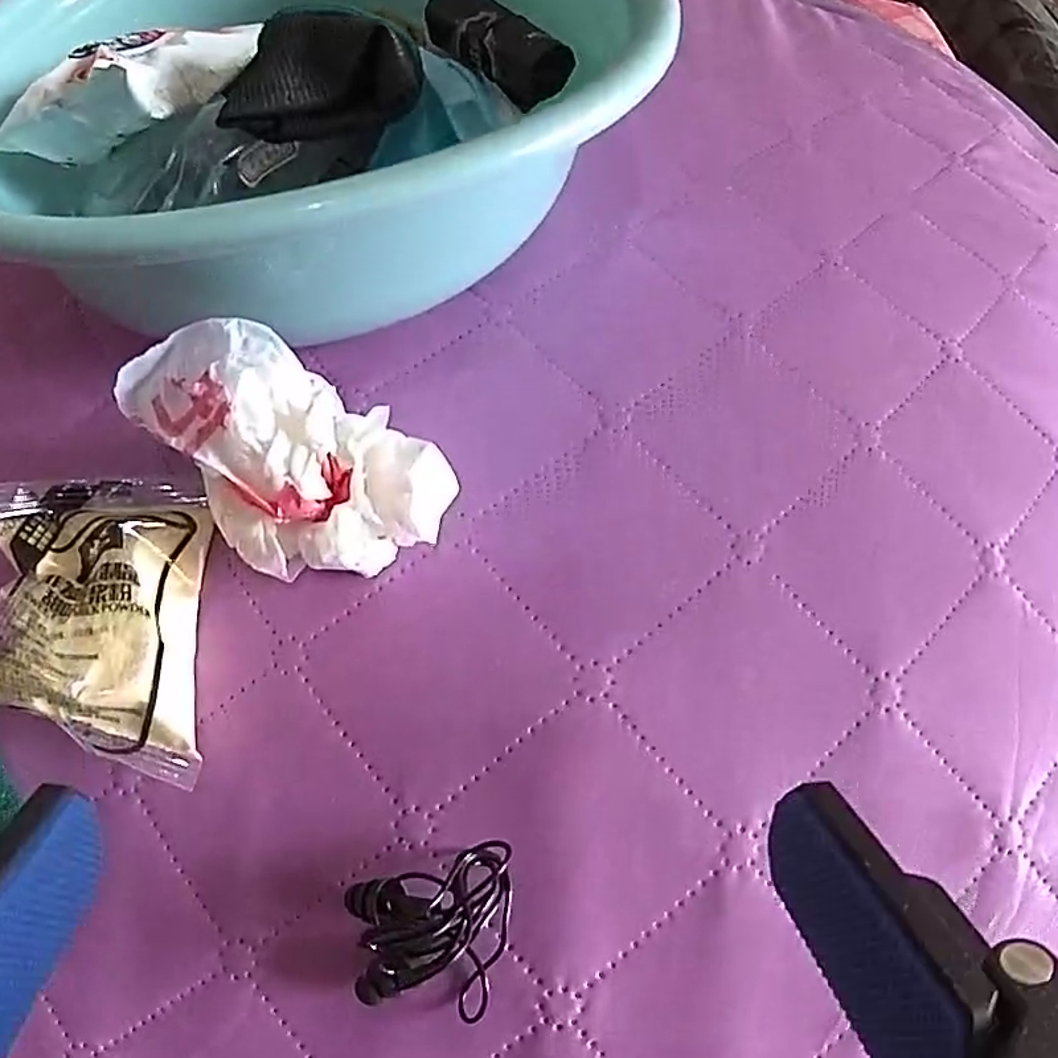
Question: If the white snack packet @ x=312, y=482 were slid straight up to the top edge of the photo, would it still be in the left half?
Answer: yes

Question: With a close-up lens at one fixed working distance, which of the light blue basin @ x=357, y=255 or the white snack packet @ x=312, y=482 would take more scanning to image completely?
Answer: the light blue basin

